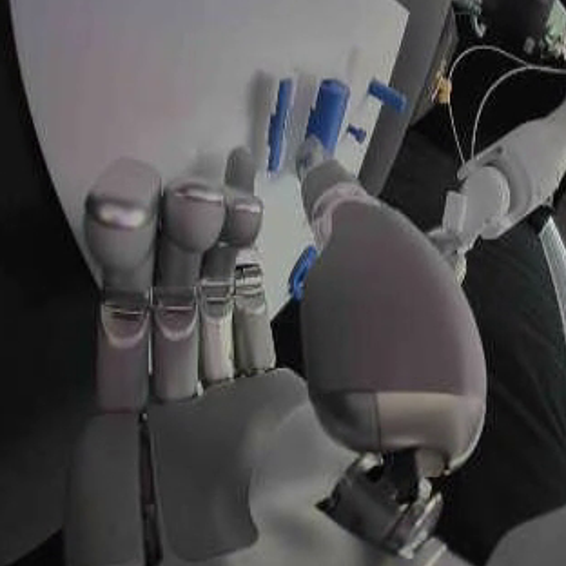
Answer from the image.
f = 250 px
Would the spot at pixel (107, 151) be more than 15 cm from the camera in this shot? No.
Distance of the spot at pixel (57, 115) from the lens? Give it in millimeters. Around 54 mm.
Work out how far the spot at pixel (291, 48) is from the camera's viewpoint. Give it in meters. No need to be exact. Around 0.12 m.
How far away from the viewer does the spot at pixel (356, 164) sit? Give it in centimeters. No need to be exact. Around 34 cm.
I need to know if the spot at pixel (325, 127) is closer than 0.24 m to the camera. Yes.
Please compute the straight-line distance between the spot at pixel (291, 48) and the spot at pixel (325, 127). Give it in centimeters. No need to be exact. Around 5 cm.
